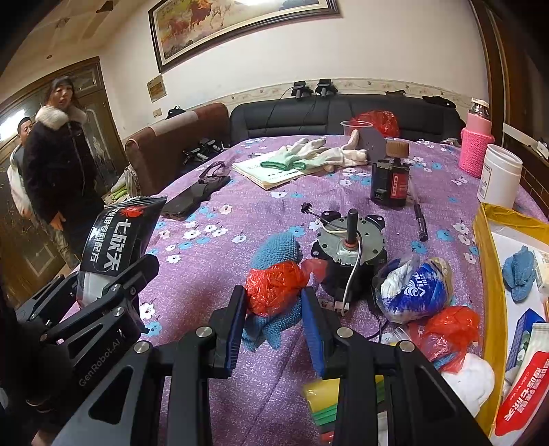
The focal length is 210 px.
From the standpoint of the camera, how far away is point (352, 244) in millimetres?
153

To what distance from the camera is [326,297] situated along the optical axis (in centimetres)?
18.4

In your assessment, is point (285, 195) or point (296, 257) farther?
point (285, 195)

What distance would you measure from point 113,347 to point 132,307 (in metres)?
0.041

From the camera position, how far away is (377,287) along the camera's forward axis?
0.144 metres

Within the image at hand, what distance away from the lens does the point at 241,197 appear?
366 mm

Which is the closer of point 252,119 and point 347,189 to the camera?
point 347,189

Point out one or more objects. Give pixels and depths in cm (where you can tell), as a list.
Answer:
- small electric motor [349,247]: 15.3 cm
- yellow box [494,274]
- red plastic bag [274,284]: 11.6 cm
- booklet [270,171]: 42.1 cm
- blue knitted cloth [274,247]: 13.4 cm

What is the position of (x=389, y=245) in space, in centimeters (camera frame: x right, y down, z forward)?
(13.4, 1.0, 21.2)

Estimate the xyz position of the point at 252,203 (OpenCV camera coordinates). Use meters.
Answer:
(-0.031, -0.055, 0.339)

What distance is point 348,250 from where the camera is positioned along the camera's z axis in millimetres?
155

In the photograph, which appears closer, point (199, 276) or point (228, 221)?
point (199, 276)

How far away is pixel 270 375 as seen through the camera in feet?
0.453

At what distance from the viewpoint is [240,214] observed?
1.056ft

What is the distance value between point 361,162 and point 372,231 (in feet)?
0.901

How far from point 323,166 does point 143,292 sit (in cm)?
37.1

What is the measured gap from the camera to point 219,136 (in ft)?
5.315

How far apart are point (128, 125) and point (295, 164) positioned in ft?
10.476
